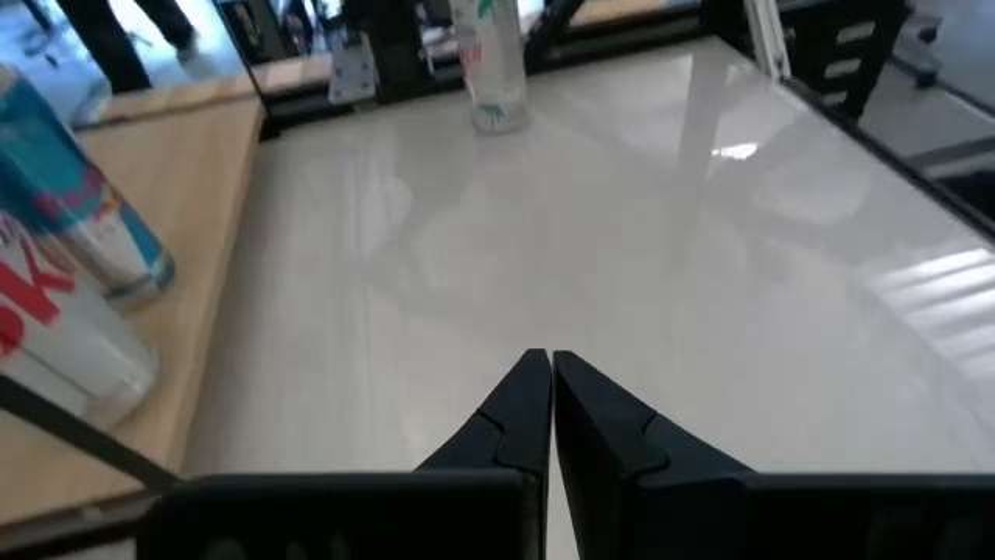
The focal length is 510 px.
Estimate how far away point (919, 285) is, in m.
0.32
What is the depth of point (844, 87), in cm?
65.3
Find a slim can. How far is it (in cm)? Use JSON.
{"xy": [495, 30], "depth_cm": 41.3}
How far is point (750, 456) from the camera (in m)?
0.26
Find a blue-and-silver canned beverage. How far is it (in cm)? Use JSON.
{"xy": [59, 196], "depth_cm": 25.6}
